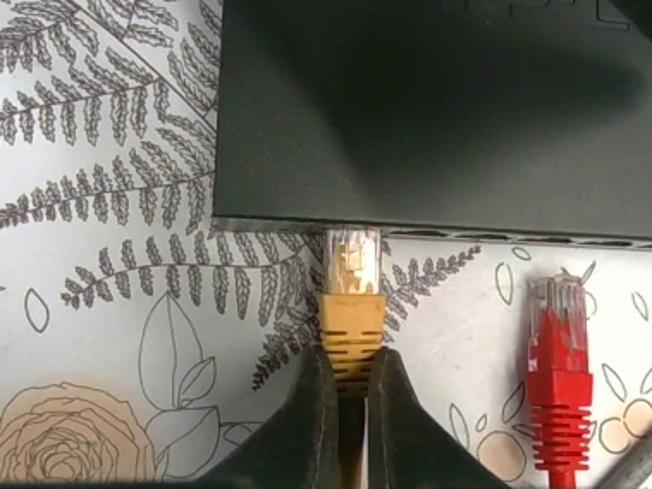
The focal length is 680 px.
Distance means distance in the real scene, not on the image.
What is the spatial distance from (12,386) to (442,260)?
9.9cm

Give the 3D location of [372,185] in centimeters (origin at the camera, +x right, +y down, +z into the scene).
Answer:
(0.9, -1.2, 13.3)

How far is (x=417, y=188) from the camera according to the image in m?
0.133

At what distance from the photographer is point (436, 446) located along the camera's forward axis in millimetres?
89

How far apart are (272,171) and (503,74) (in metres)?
0.051

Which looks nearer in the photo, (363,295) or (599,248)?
(363,295)

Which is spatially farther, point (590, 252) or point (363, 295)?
point (590, 252)

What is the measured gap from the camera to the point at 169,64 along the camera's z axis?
6.14 inches

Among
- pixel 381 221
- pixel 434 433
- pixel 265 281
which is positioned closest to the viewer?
pixel 434 433

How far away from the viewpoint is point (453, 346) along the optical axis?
15.7 centimetres

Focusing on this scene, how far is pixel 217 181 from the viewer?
0.134m

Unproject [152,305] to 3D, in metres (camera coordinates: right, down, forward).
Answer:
(-0.038, 0.014, 0.151)

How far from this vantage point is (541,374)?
0.484ft

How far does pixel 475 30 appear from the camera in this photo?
0.136 meters

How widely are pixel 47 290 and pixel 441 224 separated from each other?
8.6 centimetres

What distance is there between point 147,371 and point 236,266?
30 millimetres

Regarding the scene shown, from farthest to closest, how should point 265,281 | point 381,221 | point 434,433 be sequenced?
point 265,281 > point 381,221 > point 434,433

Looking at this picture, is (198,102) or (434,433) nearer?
(434,433)

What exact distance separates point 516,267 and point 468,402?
0.034 m

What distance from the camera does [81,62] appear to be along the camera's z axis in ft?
0.506

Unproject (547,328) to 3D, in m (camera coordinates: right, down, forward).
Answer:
(0.050, 0.019, 0.150)

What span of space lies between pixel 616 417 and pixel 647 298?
0.030 m

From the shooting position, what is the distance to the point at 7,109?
152mm
